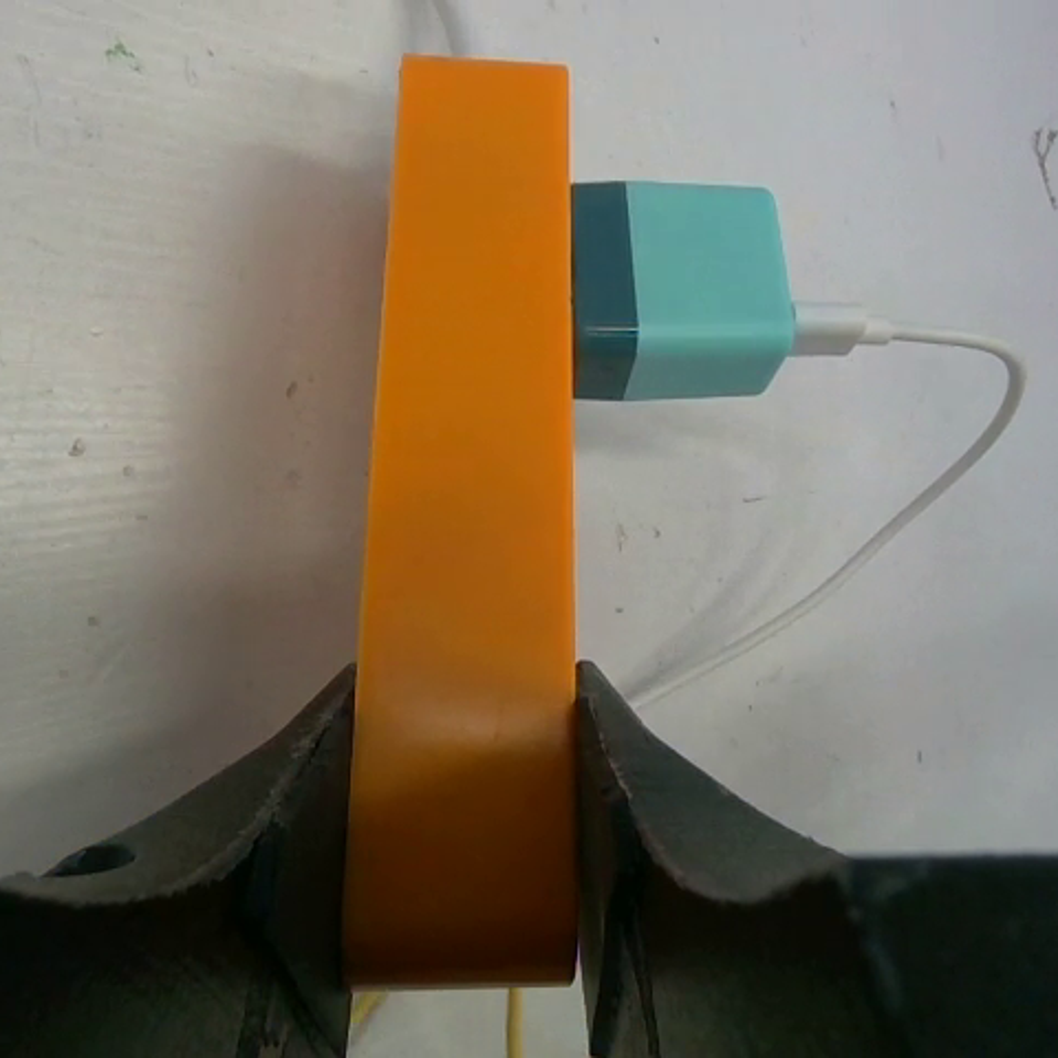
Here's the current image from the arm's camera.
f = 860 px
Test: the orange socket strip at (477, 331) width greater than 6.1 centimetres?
no
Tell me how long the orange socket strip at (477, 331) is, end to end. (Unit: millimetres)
The physical length of the orange socket strip at (477, 331) comes to roughly 152 millimetres.
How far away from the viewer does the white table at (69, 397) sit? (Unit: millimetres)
From the viewpoint of this photo, the white table at (69, 397) is 153 millimetres away.
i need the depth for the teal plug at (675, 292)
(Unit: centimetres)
Seen from the camera, the teal plug at (675, 292) lies at a depth of 17.0 centimetres.
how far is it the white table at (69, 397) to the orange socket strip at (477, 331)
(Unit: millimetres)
The actual distance between the white table at (69, 397) and the orange socket strip at (477, 331) is close to 76 millimetres.
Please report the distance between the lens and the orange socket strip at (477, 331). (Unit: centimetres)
The orange socket strip at (477, 331) sits 13.9 centimetres from the camera.
